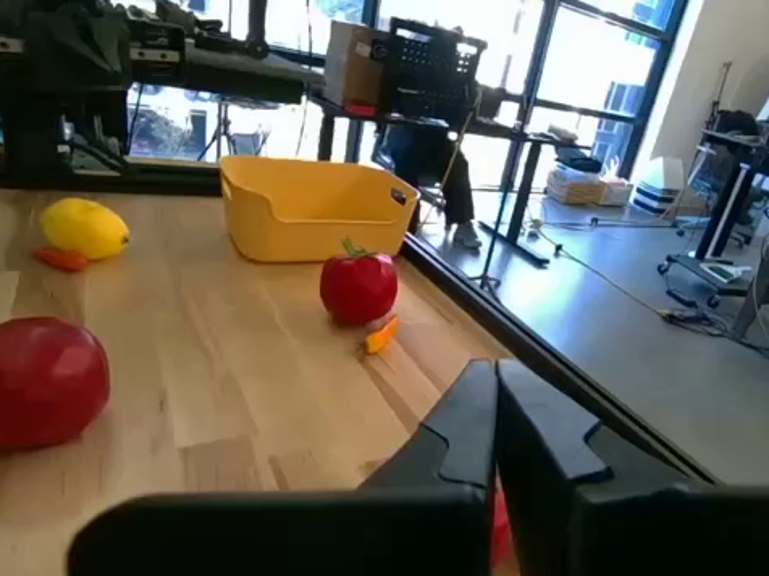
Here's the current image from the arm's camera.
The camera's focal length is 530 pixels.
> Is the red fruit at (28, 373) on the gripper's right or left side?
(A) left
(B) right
A
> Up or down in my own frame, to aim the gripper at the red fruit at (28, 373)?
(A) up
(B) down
B
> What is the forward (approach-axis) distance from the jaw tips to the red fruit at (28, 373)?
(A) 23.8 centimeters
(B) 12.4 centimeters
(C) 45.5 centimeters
B
